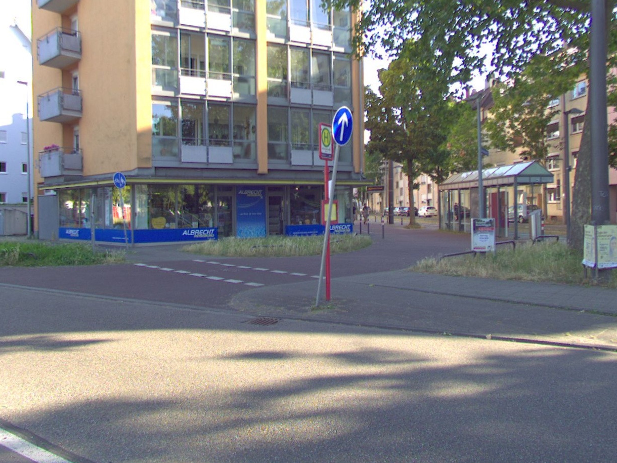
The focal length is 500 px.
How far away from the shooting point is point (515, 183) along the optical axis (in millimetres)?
20930

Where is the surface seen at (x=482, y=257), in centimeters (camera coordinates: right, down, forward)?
(458, 65, 1375)

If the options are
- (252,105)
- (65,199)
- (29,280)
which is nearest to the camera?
(29,280)

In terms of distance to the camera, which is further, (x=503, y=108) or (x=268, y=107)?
(x=503, y=108)

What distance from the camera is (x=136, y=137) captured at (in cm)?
1908

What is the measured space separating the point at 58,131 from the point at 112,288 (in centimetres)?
1768

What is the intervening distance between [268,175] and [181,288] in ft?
39.1

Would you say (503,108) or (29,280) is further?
(503,108)

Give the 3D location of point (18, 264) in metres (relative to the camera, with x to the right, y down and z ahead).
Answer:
(-8.52, 0.97, 14.39)

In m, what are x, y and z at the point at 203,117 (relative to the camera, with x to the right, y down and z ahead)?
(-4.39, -4.63, 20.56)

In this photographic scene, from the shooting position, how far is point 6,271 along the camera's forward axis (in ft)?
44.4

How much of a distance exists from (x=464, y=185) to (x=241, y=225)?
11.3 metres

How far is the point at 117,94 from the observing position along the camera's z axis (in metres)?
21.0

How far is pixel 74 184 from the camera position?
21.4 meters

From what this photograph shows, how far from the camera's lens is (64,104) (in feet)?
74.1

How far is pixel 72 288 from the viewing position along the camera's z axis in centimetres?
1063

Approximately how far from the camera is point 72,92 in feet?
82.3

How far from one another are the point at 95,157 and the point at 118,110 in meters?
2.76

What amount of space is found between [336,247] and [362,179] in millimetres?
6500

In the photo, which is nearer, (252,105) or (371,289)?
(371,289)

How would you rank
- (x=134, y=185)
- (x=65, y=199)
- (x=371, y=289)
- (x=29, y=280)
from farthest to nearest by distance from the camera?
(x=65, y=199), (x=134, y=185), (x=29, y=280), (x=371, y=289)

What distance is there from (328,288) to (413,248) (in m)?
9.48

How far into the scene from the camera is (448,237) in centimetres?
2415
